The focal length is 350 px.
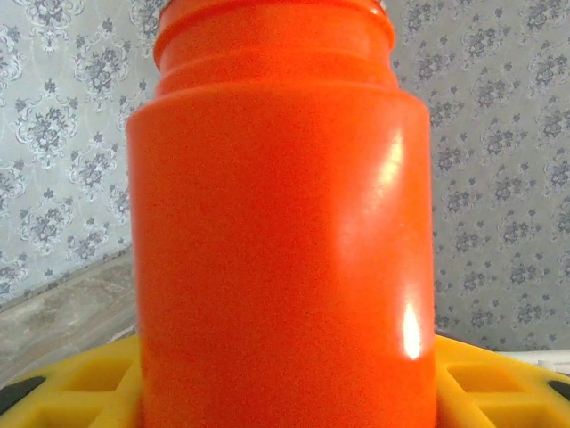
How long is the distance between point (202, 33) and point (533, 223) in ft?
2.454

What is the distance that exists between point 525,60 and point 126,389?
72.1 cm

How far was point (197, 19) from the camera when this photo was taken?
0.054 m

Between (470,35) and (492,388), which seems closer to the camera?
(492,388)

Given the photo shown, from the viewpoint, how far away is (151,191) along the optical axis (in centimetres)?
5.3

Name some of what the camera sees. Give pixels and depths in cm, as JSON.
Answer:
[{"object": "tall orange plastic bottle", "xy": [285, 223], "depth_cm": 4.8}]

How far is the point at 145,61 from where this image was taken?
433 mm

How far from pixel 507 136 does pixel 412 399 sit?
69.3 centimetres

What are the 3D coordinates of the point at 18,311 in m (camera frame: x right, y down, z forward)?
(-0.339, 0.121, 0.432)

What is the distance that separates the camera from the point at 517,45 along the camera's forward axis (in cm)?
57.1

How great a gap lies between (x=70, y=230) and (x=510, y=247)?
75.0 cm

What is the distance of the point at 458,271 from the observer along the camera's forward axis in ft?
2.383

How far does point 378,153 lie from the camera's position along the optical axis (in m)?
0.051

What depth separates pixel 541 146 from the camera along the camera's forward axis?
0.598 metres

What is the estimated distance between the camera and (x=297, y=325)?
4.9 cm

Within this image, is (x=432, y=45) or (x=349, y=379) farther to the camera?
(x=432, y=45)

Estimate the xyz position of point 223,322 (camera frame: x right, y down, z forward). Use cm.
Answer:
(-0.9, 1.5, 4.9)

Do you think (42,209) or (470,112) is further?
(470,112)
